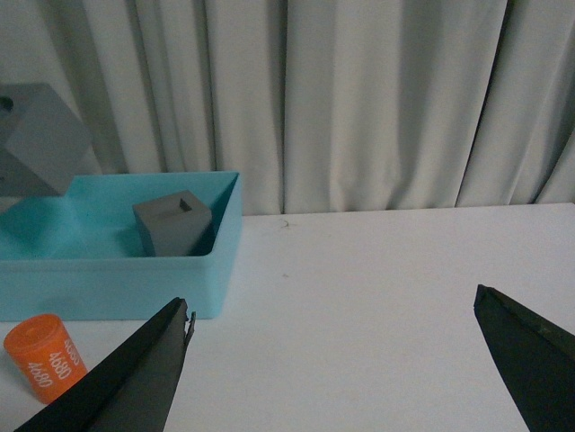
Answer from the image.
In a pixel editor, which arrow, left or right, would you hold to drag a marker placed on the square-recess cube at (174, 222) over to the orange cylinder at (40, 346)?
left
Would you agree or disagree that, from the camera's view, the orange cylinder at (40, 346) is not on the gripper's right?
agree
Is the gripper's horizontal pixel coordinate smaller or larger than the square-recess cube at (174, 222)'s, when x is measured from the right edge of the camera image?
smaller
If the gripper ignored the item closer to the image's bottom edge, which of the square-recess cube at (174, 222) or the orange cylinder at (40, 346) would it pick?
the square-recess cube
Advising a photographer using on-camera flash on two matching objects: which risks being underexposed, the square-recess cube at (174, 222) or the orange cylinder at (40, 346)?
the square-recess cube
